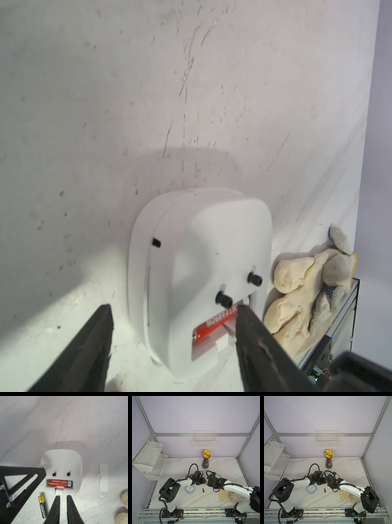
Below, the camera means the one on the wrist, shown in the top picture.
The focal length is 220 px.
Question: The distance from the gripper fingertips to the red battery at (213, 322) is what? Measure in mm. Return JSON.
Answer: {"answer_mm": 38}

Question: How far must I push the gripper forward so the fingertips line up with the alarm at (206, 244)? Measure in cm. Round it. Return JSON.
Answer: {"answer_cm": 2}

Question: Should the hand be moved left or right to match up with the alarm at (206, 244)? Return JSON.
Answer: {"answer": "right"}

